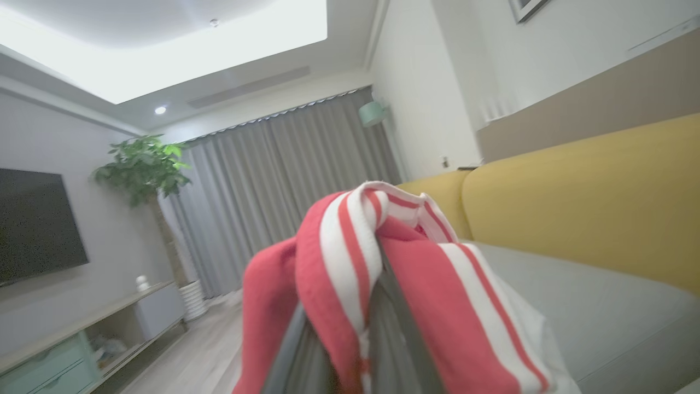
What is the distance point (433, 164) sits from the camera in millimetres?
2462

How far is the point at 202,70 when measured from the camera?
264.8 cm

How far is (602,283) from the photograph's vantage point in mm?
619

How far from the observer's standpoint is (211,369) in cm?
156.3

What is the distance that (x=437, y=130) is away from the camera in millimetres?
2164

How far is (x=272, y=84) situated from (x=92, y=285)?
2.687 meters

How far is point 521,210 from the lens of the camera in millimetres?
1050

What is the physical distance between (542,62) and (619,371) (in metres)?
1.514

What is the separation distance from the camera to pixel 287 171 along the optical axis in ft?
11.393

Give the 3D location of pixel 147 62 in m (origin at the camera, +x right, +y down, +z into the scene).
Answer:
(-1.846, -1.342, 2.362)

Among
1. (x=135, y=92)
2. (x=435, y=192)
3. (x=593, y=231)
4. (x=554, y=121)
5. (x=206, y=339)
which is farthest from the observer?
(x=135, y=92)

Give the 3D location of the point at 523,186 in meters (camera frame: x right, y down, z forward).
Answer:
(0.661, -0.085, 1.008)

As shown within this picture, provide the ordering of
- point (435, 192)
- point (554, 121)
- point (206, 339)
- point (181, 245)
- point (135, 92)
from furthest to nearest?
point (181, 245) > point (135, 92) > point (206, 339) > point (435, 192) > point (554, 121)

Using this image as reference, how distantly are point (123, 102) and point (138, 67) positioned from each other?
0.470 metres

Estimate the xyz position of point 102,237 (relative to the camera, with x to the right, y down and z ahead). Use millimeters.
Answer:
(-2097, 247, 2190)

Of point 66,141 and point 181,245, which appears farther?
point 181,245

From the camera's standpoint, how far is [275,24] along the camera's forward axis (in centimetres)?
242.1

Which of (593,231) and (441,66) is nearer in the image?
(593,231)

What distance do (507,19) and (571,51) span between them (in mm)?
462

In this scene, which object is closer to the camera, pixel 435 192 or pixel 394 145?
pixel 435 192

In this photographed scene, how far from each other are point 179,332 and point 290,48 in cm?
296.9

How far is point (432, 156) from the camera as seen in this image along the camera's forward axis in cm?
243.0

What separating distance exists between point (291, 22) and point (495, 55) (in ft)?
5.987
